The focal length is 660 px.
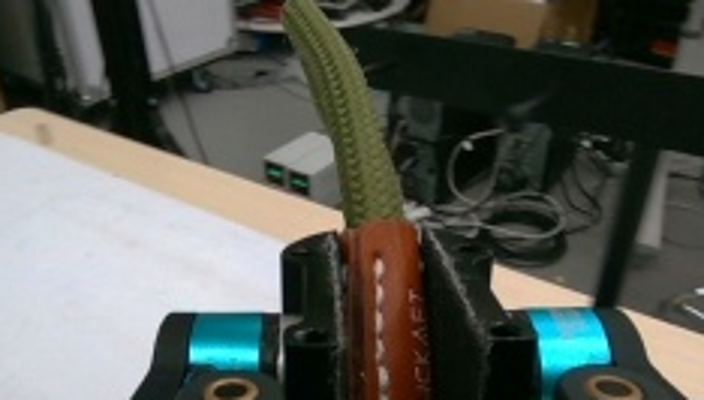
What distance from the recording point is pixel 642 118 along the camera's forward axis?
22.3cm

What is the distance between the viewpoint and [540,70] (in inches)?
9.35

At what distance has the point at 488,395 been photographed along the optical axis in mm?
74

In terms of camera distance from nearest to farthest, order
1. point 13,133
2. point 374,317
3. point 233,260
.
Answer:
point 374,317 → point 233,260 → point 13,133

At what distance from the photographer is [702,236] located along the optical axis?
1.77 m

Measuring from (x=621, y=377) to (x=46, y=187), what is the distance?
583 millimetres

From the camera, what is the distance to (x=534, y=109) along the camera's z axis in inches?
9.56

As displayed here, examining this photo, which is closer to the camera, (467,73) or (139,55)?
(467,73)

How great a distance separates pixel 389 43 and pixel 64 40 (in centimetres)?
199.6

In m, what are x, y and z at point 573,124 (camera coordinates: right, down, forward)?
(0.077, -0.026, 0.237)

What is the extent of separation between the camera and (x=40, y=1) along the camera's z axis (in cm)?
133.4

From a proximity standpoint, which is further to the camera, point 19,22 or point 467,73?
point 19,22

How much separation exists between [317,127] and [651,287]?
3.993ft

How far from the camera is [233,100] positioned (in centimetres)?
257.8

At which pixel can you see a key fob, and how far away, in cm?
(383, 356), 8.8 cm

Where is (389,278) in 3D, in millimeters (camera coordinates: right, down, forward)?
(5, 12, 96)

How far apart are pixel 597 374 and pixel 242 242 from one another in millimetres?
430

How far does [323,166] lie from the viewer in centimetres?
171.5
